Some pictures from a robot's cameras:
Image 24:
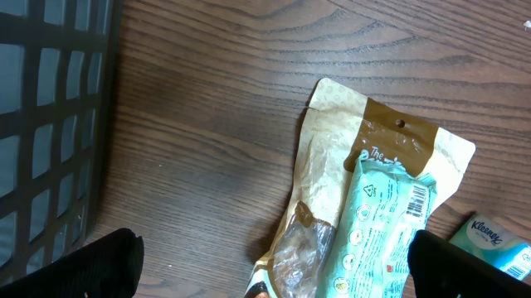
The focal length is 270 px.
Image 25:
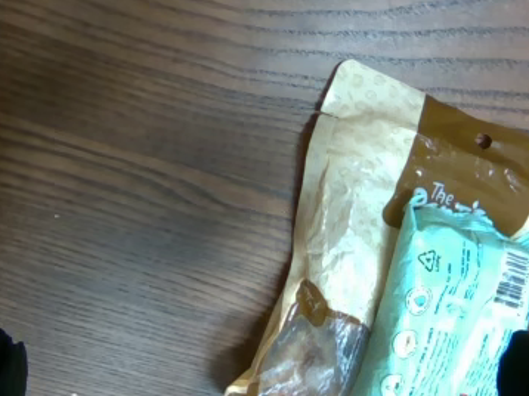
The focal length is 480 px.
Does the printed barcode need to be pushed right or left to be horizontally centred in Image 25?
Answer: Left
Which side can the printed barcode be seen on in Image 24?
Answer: Right
